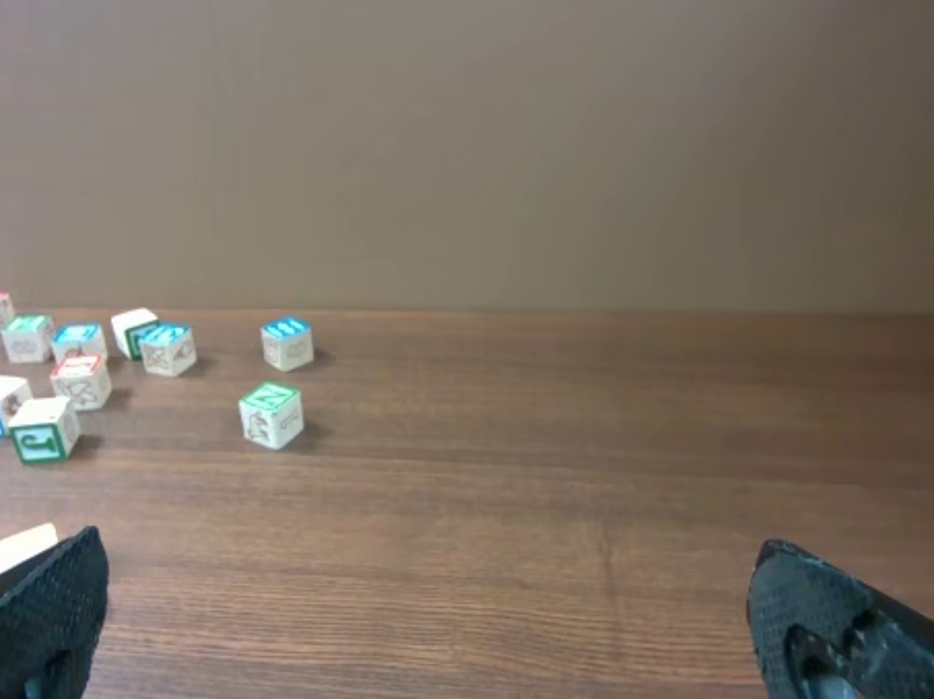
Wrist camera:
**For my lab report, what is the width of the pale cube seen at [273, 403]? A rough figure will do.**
4 cm.

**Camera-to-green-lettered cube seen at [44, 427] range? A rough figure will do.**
42 cm.

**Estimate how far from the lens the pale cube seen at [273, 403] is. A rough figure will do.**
43 cm.

